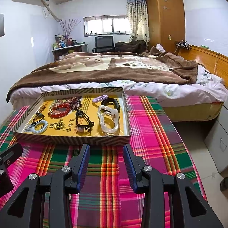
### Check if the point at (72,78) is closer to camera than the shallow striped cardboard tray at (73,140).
Nope.

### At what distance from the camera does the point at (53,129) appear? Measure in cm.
27.5 centimeters.

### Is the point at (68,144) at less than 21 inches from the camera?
Yep.

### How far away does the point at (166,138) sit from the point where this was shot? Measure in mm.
253 millimeters.

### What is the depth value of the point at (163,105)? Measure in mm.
637 millimeters.

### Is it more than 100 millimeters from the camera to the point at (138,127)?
Yep.

